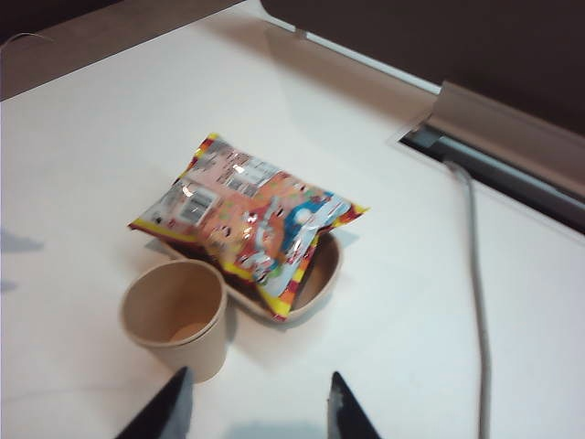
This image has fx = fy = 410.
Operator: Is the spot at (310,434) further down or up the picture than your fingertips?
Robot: down
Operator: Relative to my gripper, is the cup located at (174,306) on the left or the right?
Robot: left
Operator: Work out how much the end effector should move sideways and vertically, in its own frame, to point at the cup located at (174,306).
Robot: left 10.4 cm; down 17.6 cm
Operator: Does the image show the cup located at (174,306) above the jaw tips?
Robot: yes
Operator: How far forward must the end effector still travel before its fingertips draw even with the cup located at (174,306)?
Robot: 20.7 cm
